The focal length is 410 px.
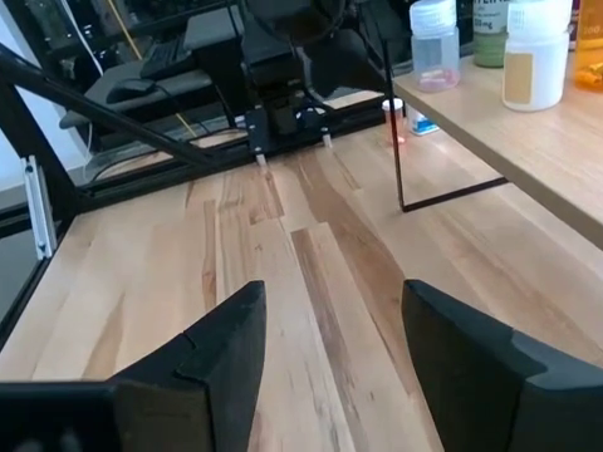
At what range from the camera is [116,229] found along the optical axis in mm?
580

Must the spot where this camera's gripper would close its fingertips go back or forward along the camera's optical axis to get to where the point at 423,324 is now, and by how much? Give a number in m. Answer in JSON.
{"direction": "back", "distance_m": 0.019}

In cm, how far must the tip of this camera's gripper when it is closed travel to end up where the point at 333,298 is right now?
26.7

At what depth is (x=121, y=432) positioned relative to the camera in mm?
37

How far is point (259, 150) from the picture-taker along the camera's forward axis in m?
0.645

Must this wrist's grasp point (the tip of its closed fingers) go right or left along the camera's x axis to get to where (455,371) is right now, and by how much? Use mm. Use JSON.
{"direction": "right", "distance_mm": 19}

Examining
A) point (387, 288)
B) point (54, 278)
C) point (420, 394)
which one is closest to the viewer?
point (420, 394)

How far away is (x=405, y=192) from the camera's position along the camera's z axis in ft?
1.587

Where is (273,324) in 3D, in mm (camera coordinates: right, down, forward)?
(-25, 87, 361)

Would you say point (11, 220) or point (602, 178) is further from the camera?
point (11, 220)

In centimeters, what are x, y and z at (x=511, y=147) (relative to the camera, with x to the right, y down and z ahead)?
(11.7, -4.4, 22.6)

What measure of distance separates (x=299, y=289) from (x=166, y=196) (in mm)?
336

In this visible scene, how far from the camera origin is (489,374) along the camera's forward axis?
6.6 centimetres

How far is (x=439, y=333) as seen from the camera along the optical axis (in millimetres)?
83

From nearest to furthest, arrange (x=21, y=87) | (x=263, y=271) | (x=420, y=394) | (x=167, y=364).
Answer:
(x=167, y=364) < (x=420, y=394) < (x=263, y=271) < (x=21, y=87)

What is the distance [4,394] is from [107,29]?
3.989 m

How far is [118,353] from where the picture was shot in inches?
14.76

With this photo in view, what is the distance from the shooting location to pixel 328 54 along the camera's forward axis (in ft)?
1.361

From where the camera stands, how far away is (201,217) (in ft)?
1.808

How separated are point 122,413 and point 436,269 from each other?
1.190 feet

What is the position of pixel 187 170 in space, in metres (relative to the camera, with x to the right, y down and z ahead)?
(-0.183, -0.090, 0.659)

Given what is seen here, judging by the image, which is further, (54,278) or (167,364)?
(54,278)

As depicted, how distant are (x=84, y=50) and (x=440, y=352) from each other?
4044 mm

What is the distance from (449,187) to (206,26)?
875mm

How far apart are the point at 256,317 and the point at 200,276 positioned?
37.1cm

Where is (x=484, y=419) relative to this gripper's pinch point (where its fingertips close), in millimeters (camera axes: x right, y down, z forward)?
(20, 13, -41)

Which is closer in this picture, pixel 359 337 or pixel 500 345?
pixel 500 345
